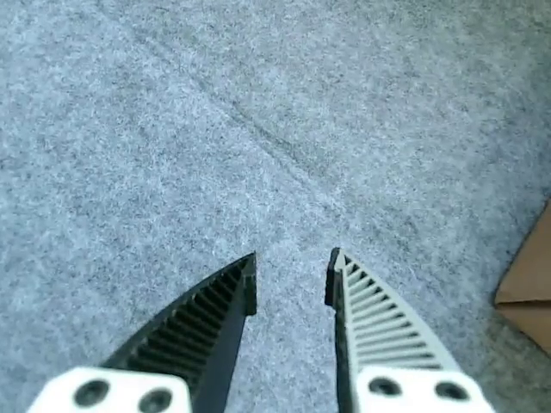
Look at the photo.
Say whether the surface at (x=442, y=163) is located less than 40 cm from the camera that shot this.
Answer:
Yep.
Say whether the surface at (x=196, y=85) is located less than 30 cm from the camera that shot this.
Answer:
Yep.
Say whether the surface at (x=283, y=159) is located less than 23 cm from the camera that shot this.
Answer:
Yep.
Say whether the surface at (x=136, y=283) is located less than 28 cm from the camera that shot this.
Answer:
Yep.
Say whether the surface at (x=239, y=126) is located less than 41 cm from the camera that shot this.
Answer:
Yep.
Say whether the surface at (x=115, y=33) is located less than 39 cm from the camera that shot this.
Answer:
Yep.
